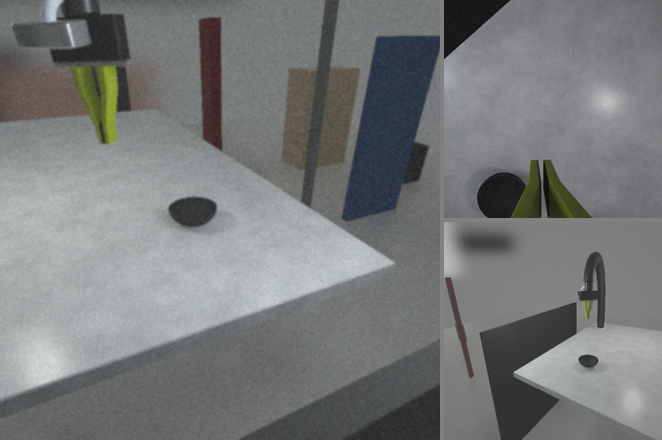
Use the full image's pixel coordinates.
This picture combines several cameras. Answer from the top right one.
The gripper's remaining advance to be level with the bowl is 8 inches.
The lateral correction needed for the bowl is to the left.
